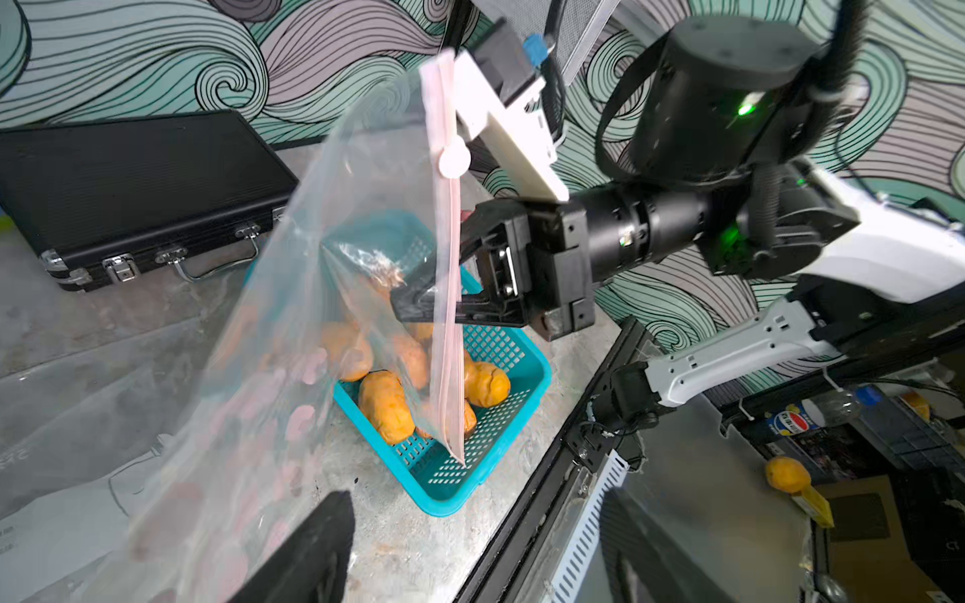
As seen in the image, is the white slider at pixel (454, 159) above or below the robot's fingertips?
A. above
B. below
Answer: A
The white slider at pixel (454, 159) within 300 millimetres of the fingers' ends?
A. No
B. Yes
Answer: B
